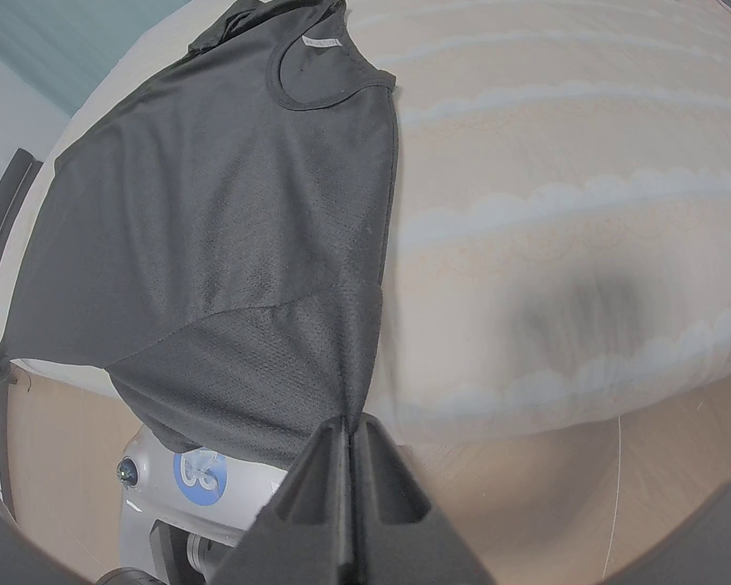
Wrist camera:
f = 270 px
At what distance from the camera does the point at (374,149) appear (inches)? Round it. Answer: The point at (374,149) sits about 5 in away.
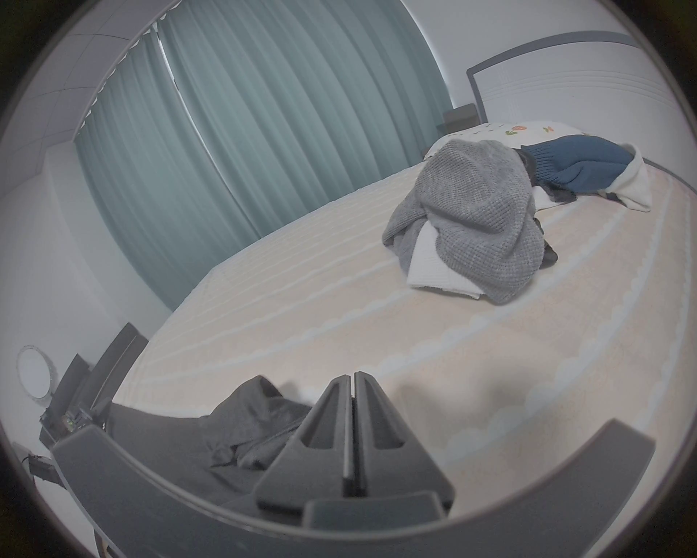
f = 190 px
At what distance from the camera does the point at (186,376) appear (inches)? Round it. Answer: The point at (186,376) sits about 10 in away.
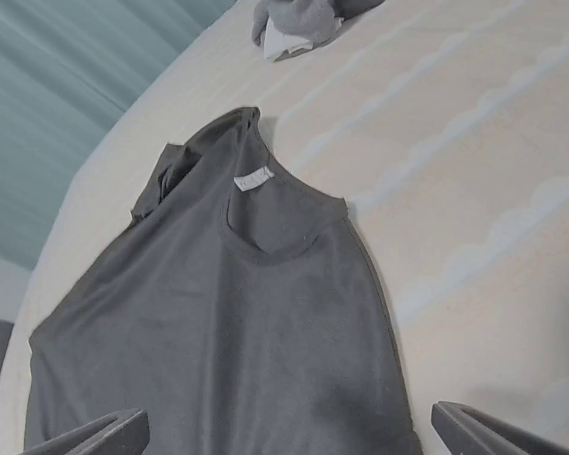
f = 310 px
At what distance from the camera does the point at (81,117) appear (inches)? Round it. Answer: The point at (81,117) sits about 57 in away.
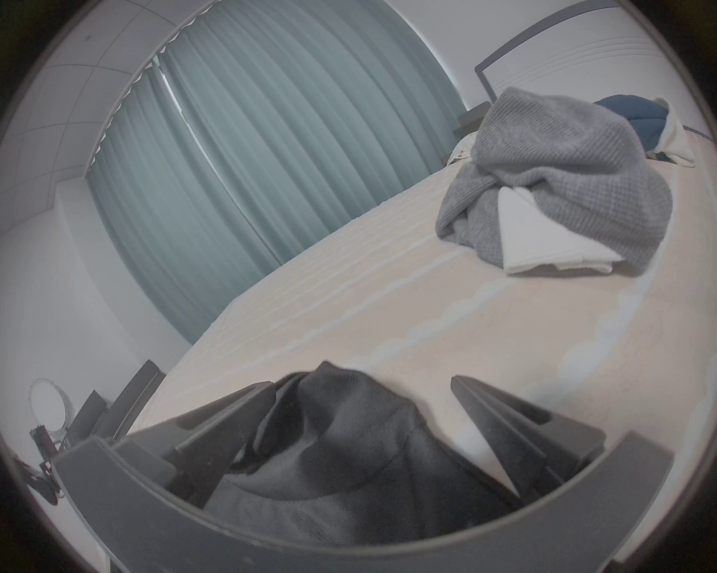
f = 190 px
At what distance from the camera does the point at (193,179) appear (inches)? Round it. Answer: The point at (193,179) sits about 40 in away.
